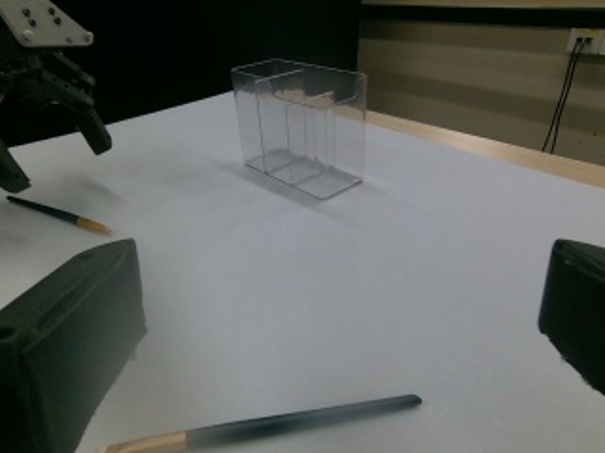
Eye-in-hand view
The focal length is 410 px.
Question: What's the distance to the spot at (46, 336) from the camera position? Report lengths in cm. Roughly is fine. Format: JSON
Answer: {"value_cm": 6}

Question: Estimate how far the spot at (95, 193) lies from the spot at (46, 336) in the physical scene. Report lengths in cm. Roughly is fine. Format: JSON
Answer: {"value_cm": 40}

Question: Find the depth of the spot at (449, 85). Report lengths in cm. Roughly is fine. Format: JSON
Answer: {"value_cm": 145}

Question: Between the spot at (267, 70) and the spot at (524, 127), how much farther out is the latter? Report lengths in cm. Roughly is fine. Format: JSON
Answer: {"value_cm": 96}

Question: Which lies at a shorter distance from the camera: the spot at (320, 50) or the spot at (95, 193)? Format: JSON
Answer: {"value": "spot at (95, 193)"}

